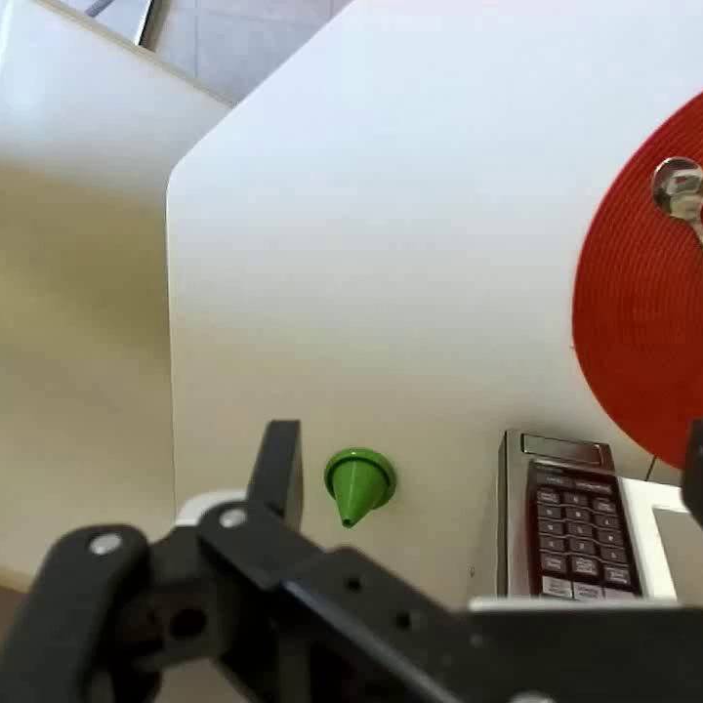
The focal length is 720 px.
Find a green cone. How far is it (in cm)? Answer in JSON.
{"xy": [359, 483], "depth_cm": 67.1}
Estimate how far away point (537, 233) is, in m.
0.559
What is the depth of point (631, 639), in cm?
9.0
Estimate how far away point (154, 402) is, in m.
0.929
